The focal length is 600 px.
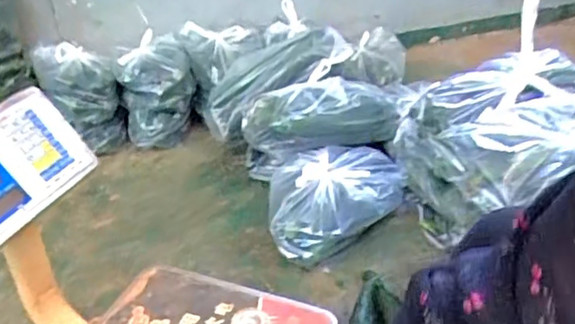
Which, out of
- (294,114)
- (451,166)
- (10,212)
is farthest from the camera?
(294,114)

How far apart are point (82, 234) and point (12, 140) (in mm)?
436

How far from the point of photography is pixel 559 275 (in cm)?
28.2

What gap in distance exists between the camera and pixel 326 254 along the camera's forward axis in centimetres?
106.0

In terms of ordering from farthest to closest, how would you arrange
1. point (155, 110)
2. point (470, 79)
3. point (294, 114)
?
1. point (155, 110)
2. point (294, 114)
3. point (470, 79)

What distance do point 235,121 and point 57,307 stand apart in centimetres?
50.7

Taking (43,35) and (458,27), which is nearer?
(43,35)

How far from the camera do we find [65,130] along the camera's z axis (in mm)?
824

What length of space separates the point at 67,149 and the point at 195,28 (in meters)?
0.653

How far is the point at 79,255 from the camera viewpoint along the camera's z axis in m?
1.138

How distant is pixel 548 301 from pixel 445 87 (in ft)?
2.683

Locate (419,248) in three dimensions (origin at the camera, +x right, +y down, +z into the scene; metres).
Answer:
(0.249, 0.162, 1.134)

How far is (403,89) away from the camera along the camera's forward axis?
148.8 cm

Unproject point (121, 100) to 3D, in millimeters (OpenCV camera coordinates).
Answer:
(-374, -140, 1329)

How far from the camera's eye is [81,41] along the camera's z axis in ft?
4.932

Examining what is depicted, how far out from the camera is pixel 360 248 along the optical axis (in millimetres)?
1109

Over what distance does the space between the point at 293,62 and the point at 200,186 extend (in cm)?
34.3

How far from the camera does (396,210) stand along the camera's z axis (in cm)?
114.2

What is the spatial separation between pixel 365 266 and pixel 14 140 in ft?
2.135

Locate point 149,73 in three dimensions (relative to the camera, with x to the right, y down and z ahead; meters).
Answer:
(-0.306, -0.197, 1.308)

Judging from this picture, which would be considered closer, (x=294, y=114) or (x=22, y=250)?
(x=22, y=250)

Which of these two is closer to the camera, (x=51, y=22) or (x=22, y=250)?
(x=22, y=250)

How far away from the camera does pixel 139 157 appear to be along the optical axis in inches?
54.79
